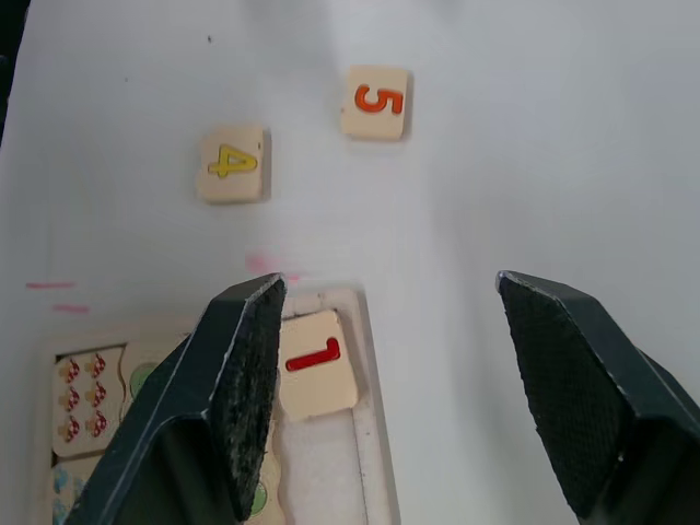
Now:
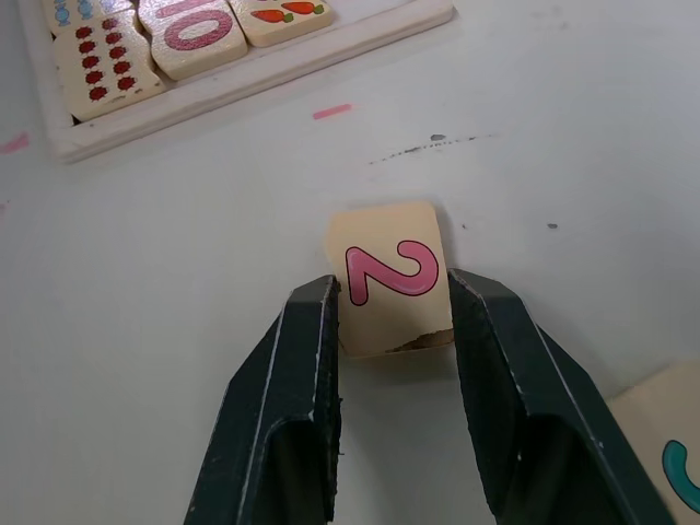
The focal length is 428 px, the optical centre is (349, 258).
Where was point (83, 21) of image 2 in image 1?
out of view
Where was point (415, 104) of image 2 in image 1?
out of view
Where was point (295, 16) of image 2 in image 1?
out of view
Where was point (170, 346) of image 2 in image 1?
out of view
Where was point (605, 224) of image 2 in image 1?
out of view
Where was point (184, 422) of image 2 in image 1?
out of view
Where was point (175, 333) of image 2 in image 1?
out of view
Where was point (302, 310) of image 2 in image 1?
on the gripper
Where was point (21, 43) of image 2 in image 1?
out of view
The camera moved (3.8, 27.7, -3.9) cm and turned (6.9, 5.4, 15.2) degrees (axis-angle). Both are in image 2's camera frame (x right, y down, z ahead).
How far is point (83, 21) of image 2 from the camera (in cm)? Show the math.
In image 1: out of view, so can't triangulate
Depth by eye ≈ 13.6 cm
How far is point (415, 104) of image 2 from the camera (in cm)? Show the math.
In image 1: out of view, so can't triangulate
Depth by eye ≈ 12.5 cm
